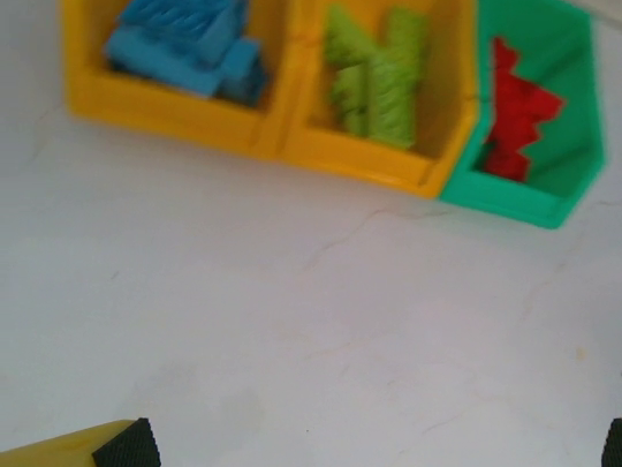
To get the blue brick located at x=139, y=53 closer to the gripper, should someone slide it right or left in the camera image?
A. right B. left
-> A
Suppose the blue brick located at x=139, y=53 gets nudged to the right in the picture; would it end up more centred?
A. yes B. no
-> A
